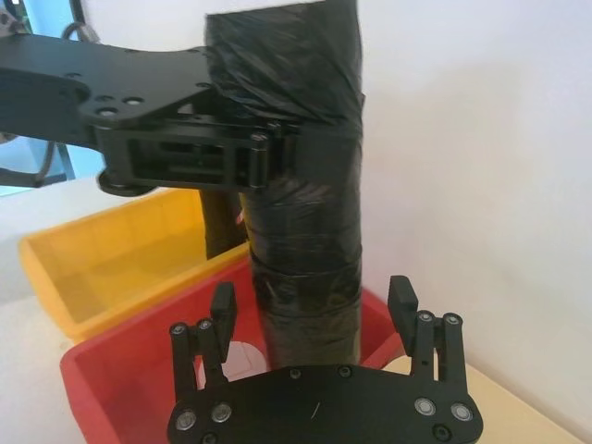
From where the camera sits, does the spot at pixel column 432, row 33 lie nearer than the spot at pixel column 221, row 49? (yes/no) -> no
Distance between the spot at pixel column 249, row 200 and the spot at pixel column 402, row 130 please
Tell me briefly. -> 18.9 centimetres or so.
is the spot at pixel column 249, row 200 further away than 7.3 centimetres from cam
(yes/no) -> yes
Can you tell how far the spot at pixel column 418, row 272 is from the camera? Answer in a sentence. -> It's about 31.6 centimetres away.
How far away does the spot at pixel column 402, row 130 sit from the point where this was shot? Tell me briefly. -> 28.4 centimetres, roughly.
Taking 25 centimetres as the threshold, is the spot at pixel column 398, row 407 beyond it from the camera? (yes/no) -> no
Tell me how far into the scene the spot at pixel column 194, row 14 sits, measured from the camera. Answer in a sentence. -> That's 42.2 centimetres.
